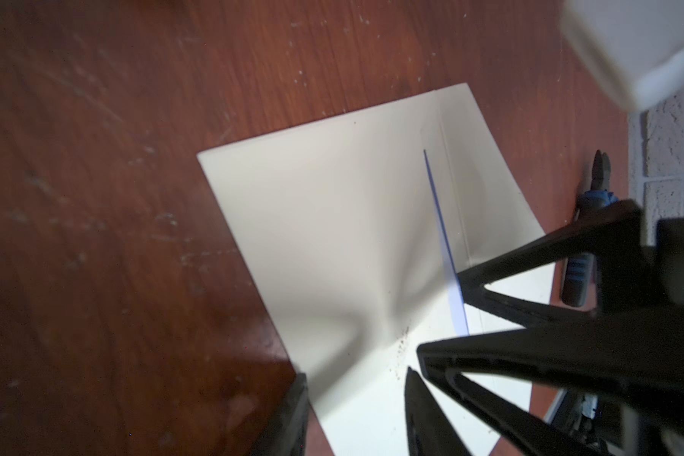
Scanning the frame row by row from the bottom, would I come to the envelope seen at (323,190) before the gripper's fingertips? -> no
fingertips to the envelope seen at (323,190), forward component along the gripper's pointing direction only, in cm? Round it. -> 3 cm
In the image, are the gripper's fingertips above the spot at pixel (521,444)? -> yes
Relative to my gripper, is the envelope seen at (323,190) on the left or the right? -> left
